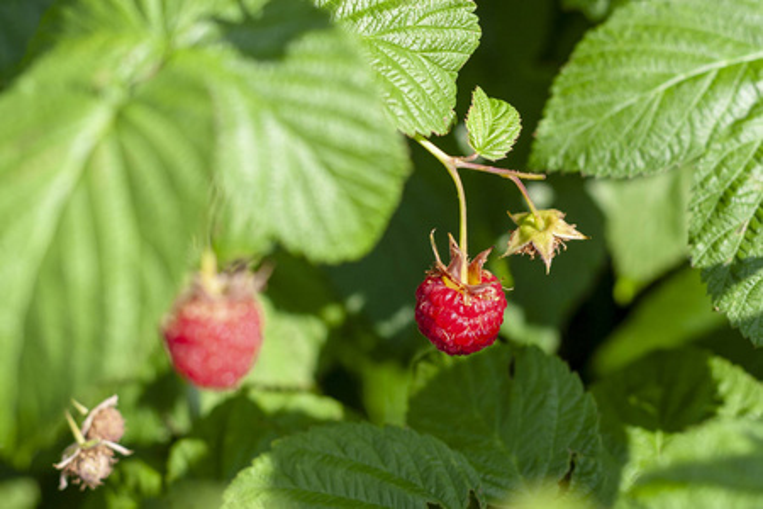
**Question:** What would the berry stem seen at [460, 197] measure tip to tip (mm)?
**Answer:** The real-world length of the berry stem seen at [460, 197] comes to approximately 23 mm.

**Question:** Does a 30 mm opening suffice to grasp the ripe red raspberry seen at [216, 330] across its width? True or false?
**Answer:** true

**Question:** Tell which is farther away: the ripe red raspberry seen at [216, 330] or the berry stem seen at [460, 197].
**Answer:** Seen from the camera, of the ripe red raspberry seen at [216, 330] and the berry stem seen at [460, 197] the further one is the ripe red raspberry.

